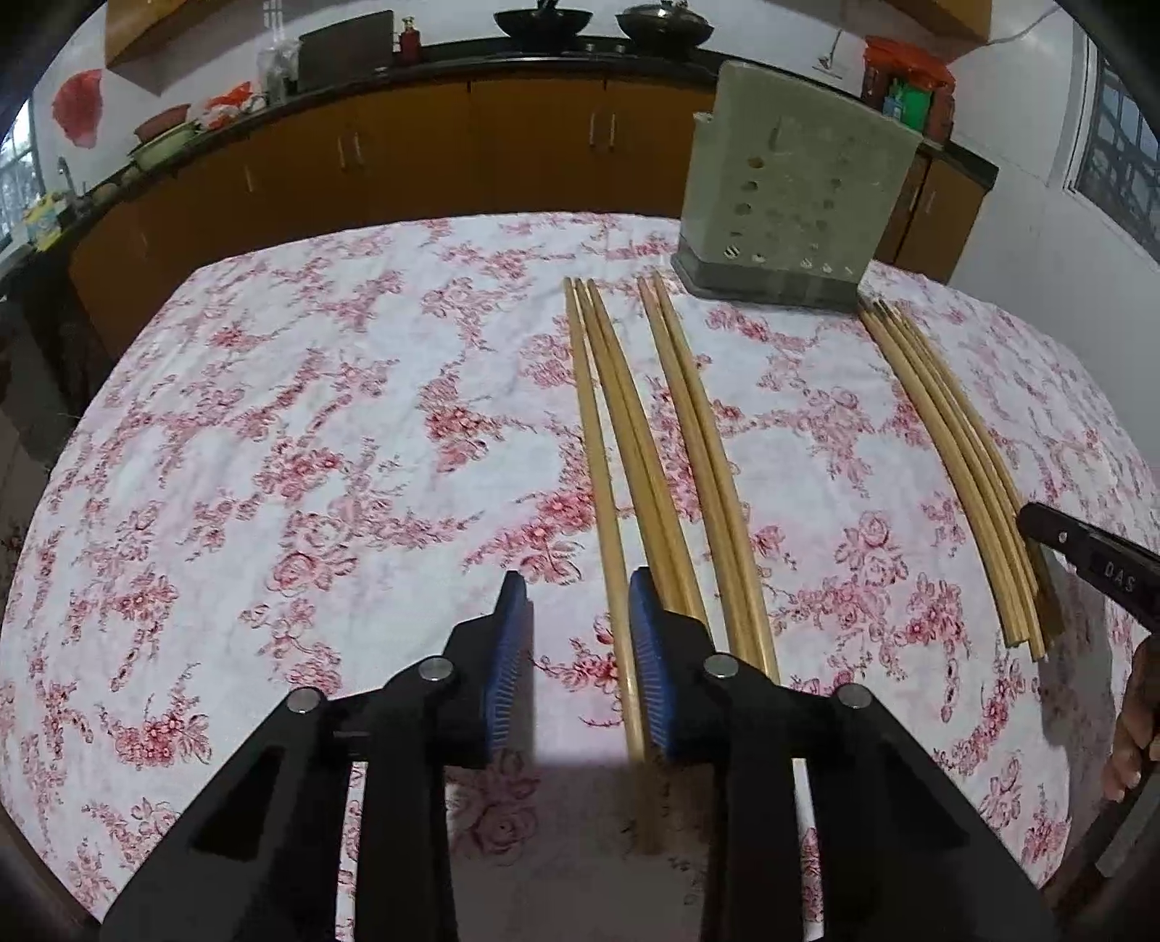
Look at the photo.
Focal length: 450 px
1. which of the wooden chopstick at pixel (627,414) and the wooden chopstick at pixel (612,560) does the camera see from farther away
the wooden chopstick at pixel (627,414)
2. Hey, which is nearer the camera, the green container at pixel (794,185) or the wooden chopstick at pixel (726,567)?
the wooden chopstick
